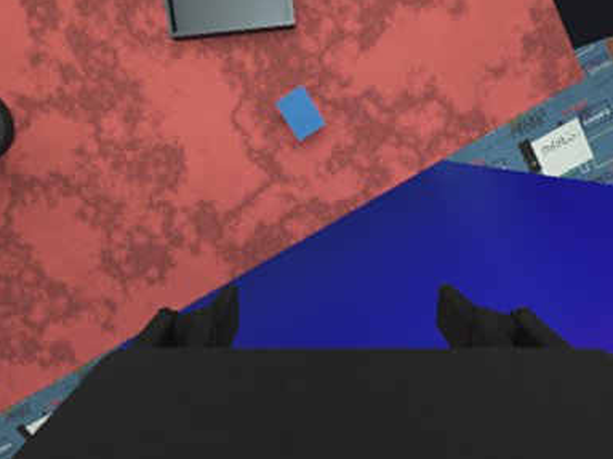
Operator: What is the distance between the camera and the block at (300, 112)?
Robot: 43.2 cm
Operator: What is the distance between the camera and the spot at (471, 125)?
Robot: 46.9 cm
Operator: What is the distance between the camera and the spot at (434, 272)?
Robot: 58.4 cm
Operator: What is the distance between the camera and the spot at (37, 307)?
Robot: 53.0 cm
